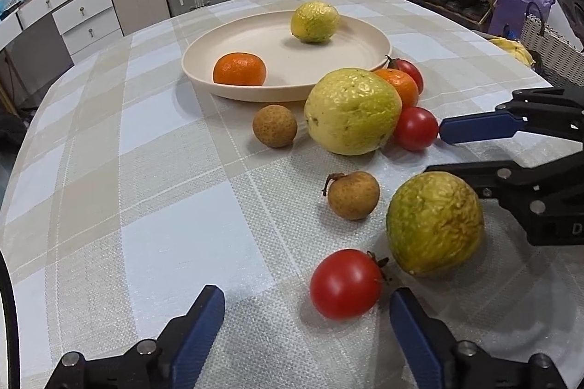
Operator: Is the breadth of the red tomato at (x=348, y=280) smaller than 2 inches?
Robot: yes
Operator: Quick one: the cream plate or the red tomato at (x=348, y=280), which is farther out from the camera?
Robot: cream plate
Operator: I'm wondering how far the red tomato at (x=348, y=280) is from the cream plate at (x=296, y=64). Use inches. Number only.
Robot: 10.6
